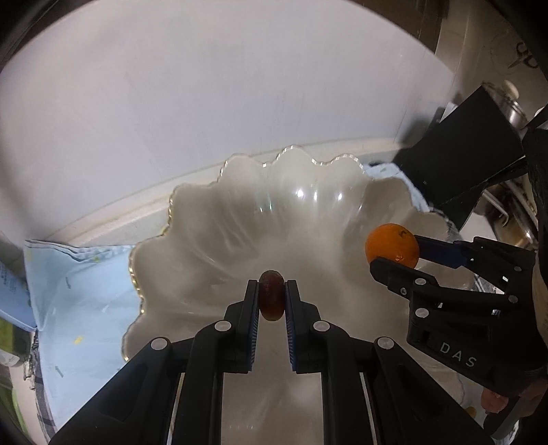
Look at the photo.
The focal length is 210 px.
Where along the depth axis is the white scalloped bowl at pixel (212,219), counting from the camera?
about 17.9 centimeters
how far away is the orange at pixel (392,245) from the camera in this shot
about 13.6 centimeters
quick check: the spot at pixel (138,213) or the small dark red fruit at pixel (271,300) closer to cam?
the small dark red fruit at pixel (271,300)
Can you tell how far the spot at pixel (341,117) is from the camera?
about 22.5 centimeters
